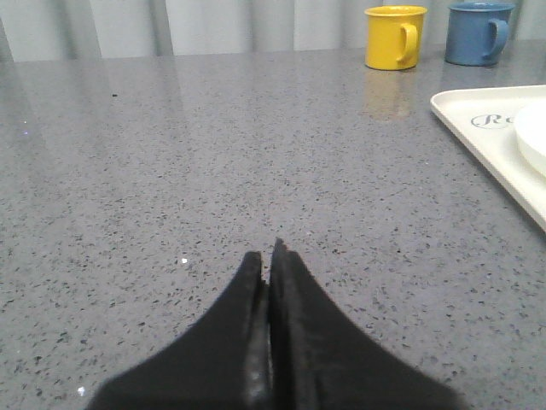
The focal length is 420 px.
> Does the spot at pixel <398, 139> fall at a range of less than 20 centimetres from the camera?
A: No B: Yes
A
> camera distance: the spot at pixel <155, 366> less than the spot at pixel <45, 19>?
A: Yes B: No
A
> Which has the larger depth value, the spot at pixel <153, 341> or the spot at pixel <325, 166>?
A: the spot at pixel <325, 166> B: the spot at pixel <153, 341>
A
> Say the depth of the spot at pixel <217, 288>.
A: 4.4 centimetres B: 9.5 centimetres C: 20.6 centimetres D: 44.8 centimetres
C
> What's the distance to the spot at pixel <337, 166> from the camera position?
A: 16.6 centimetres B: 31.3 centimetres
B
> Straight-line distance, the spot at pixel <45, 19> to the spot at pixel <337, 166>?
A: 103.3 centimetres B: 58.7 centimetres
B
